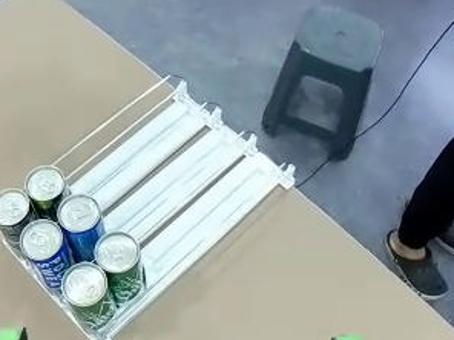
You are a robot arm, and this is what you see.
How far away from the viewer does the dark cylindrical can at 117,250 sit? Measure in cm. 62.3 cm
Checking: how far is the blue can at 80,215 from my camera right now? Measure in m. 0.646 m
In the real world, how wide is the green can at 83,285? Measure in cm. 4.8 cm
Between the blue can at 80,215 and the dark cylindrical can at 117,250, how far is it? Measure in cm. 6.4 cm
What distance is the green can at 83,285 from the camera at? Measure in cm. 60.4 cm
